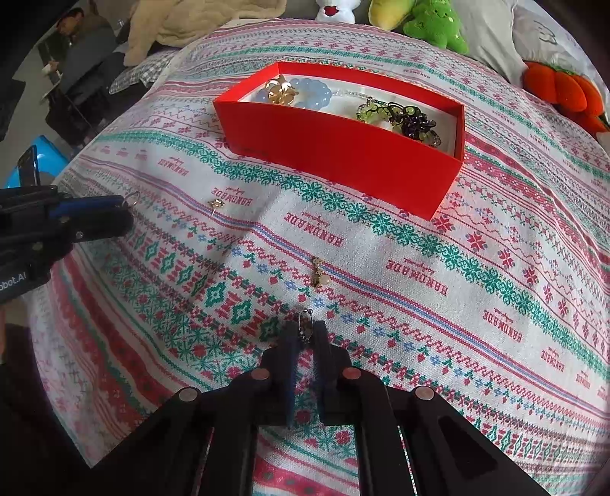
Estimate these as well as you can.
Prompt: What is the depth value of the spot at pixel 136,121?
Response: 8.5 in.

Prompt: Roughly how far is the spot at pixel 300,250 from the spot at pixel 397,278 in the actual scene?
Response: 2.4 in.

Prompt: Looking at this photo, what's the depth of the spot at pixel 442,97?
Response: 5.0 in.

